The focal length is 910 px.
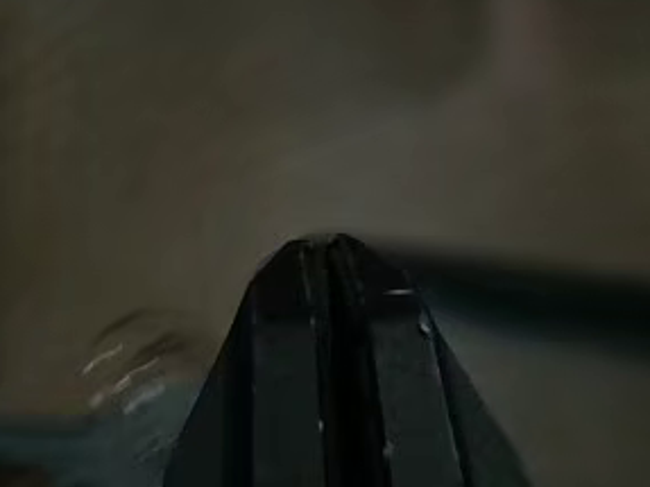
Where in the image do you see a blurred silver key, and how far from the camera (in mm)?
(21, 451), 125 mm

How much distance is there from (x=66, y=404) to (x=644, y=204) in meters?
0.10

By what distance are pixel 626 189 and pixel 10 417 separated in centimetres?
10.7

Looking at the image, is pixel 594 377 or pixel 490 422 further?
pixel 594 377

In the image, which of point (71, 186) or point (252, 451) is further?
point (71, 186)

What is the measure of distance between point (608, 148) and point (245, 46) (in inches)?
2.84

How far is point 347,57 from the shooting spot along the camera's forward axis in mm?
180

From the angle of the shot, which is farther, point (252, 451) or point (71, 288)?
point (71, 288)

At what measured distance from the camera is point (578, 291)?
0.474ft

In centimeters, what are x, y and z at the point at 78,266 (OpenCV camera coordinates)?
(-4.0, 0.4, 14.6)

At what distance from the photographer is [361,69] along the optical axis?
17.8cm

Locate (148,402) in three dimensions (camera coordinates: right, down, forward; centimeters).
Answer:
(-2.5, 2.2, 13.0)

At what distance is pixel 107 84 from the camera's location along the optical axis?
0.17 metres

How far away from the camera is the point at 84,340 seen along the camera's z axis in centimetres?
13.7

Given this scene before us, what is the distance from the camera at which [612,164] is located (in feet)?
0.54

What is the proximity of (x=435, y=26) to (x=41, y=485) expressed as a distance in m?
0.12

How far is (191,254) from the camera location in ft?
0.48

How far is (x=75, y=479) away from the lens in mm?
123
